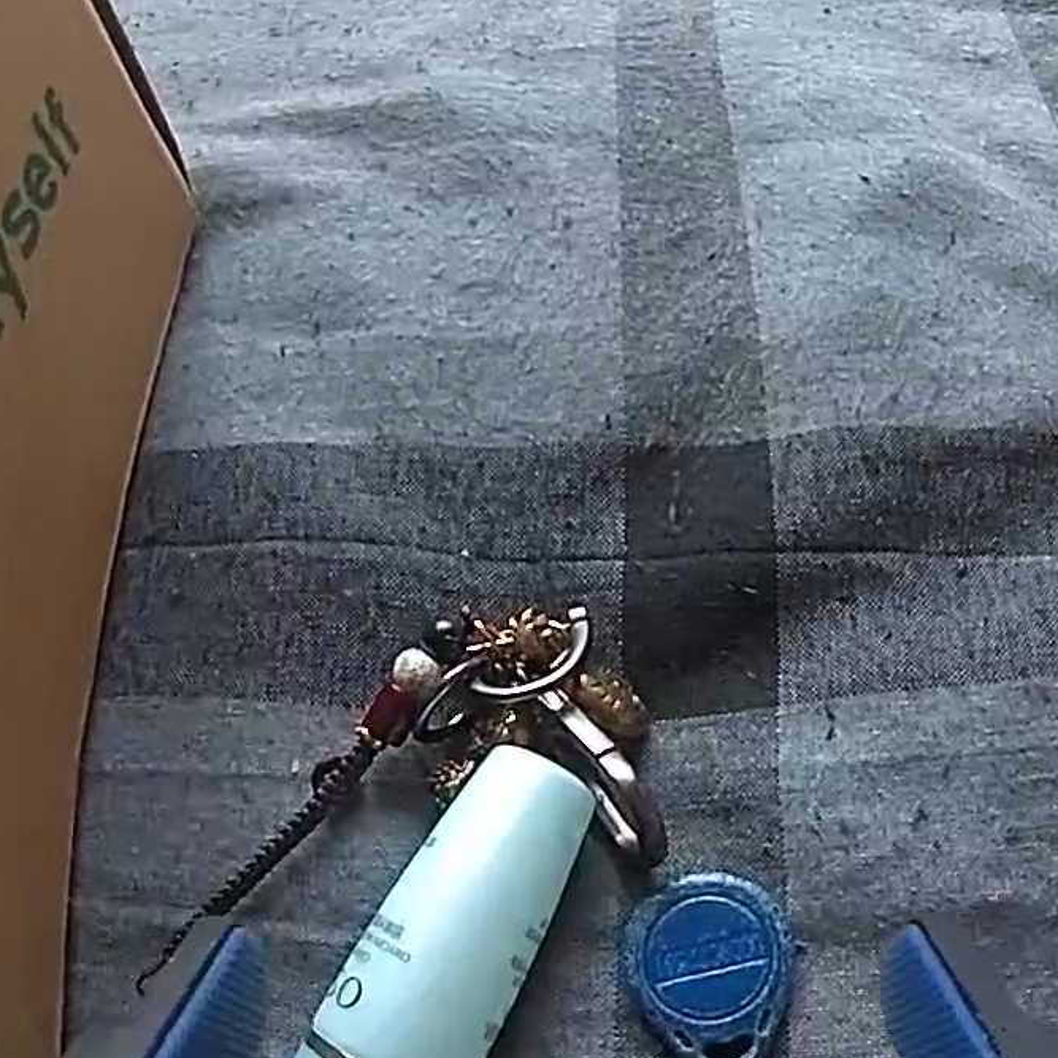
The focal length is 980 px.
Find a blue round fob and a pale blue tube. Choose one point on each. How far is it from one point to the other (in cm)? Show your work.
Blue round fob: pixel (711, 944), depth: about 15.1 cm
Pale blue tube: pixel (403, 1031), depth: about 13.4 cm
Offset in the image plane: about 4.7 cm
Depth offset = 15.1 - 13.4 = 1.7 cm
Distance = sqrt(offset in the image plane^2 + depth offset^2) = sqrt(4.7^2 + 1.7^2) = 5.0 cm
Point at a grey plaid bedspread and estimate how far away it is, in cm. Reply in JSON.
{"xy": [808, 164], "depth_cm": 20.4}
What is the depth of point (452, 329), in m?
0.196
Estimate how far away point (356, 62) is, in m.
0.232
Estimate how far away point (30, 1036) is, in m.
0.139
